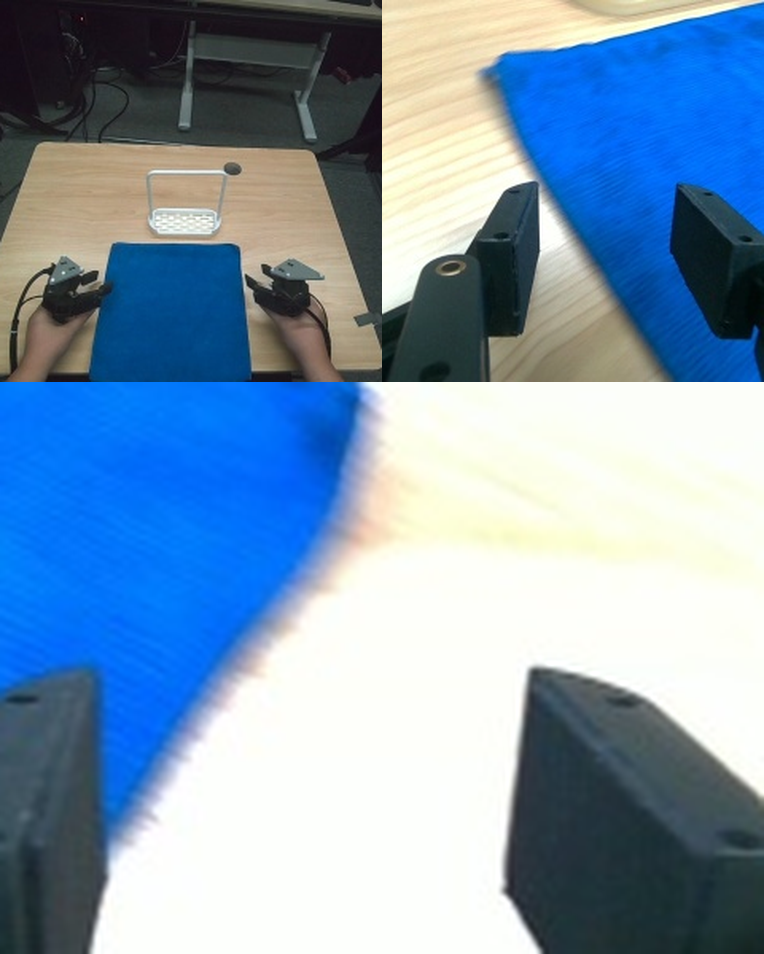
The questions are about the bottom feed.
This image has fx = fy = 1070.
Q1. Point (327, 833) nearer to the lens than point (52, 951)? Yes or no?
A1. No.

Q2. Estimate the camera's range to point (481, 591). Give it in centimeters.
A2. 16.8 centimeters.

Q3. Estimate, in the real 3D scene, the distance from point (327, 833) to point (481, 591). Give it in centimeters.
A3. 4.9 centimeters.

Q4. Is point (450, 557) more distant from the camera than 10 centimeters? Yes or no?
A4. Yes.

